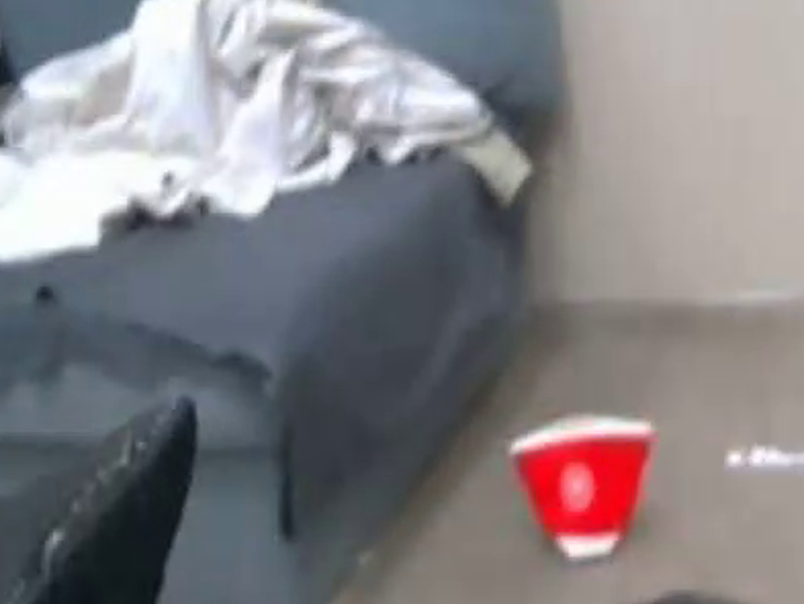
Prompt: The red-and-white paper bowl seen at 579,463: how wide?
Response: about 0.13 metres

